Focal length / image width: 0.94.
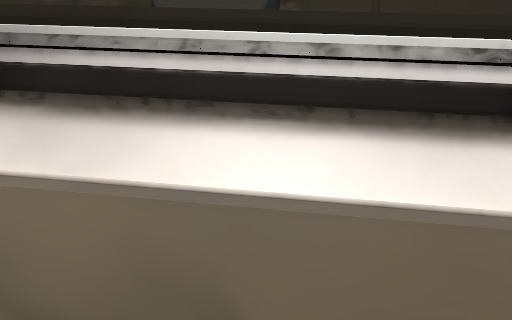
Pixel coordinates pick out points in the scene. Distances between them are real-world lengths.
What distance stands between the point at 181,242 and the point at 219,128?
0.782 feet

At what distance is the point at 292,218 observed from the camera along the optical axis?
0.611 metres

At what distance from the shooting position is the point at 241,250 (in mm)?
713

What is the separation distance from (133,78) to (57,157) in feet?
0.413

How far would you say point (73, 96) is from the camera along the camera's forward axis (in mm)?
609

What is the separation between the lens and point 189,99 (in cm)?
58.4

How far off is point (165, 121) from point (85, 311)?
28.65 inches

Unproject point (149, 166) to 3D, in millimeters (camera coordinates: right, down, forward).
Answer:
(-118, 7, 534)

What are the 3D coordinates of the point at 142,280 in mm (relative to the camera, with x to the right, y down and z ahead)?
(-208, 221, 883)

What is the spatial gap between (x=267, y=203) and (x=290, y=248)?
0.193 metres

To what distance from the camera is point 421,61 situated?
1.712 feet

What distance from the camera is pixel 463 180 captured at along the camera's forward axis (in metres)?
0.491

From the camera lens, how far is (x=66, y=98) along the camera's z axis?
0.608 m

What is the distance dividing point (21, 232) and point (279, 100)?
49.9cm

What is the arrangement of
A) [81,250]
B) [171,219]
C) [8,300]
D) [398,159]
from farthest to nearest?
[8,300] → [81,250] → [171,219] → [398,159]

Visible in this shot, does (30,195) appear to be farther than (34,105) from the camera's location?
Yes

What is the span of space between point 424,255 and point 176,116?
1.219 ft

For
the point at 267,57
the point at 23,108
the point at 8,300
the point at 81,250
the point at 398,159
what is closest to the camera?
the point at 398,159

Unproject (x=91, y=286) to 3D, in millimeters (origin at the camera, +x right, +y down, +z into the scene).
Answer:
(-326, 251, 955)

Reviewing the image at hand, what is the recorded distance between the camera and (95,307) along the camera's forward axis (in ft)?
3.519

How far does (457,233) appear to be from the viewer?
582 mm

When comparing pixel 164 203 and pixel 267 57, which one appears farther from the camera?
pixel 164 203

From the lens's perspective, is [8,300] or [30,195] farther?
[8,300]
